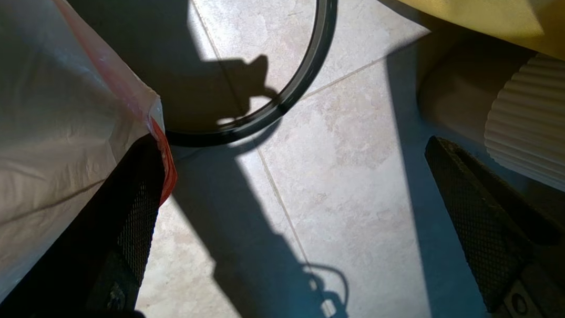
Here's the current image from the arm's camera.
**Question:** I'd like to know the distance between the spot at x=301, y=298 and the yellow bag at x=488, y=4.
**Answer:** 16.2 inches

**Question:** I'd like to know the distance between the spot at x=286, y=90 and the spot at x=483, y=108.
**Answer:** 8.0 inches

**Question:** I'd like to know the distance between the spot at x=357, y=308 and the spot at x=511, y=161.
**Answer:** 12.8 inches

**Question:** I'd like to know the distance between the spot at x=312, y=182 and the spot at x=314, y=65.
**Answer:** 5.8 inches

